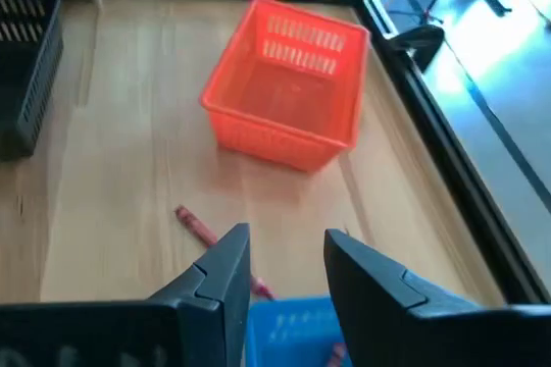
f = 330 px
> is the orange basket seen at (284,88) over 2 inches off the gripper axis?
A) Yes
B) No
B
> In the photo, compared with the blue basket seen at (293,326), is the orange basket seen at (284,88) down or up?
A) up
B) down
A
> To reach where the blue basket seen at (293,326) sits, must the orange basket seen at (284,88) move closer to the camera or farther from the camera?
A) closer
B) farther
A
